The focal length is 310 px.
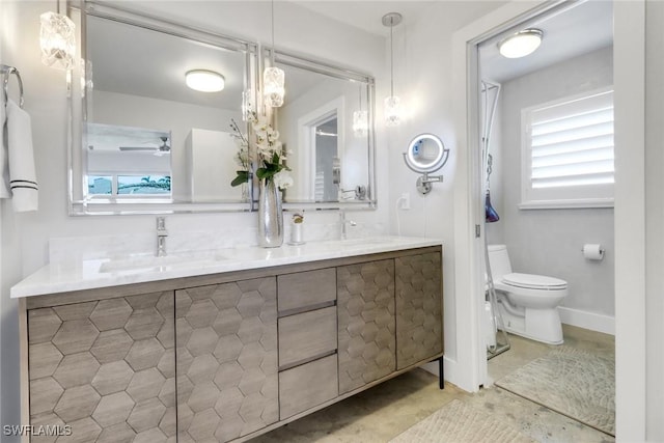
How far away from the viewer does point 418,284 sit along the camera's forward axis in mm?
1840

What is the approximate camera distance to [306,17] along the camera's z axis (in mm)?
2084

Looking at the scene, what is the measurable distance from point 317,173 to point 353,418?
4.89 ft

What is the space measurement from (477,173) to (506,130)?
69.7 inches

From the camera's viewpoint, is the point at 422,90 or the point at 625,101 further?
the point at 422,90

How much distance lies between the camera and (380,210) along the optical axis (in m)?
2.42

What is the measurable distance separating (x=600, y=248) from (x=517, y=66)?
179 centimetres

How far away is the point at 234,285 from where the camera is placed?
1226mm

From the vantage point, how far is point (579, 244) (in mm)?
2781

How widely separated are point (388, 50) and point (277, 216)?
1.63m

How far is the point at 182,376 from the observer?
1113 mm

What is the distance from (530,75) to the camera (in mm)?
3074

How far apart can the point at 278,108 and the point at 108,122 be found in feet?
2.99

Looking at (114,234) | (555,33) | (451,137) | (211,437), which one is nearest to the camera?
(211,437)

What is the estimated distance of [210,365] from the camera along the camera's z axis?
117cm

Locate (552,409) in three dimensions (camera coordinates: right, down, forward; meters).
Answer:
(1.20, 1.02, 1.72)

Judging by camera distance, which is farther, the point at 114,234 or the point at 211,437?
the point at 114,234

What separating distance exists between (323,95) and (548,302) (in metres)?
2.35

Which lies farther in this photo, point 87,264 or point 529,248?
point 529,248

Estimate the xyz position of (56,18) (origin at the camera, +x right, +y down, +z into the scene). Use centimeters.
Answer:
(-110, -81, 126)

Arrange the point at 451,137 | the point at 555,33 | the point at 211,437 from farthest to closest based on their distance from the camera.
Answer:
the point at 555,33, the point at 451,137, the point at 211,437

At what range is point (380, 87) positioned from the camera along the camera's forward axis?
7.99 feet

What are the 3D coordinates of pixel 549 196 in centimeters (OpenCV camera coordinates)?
(204, -23, 295)
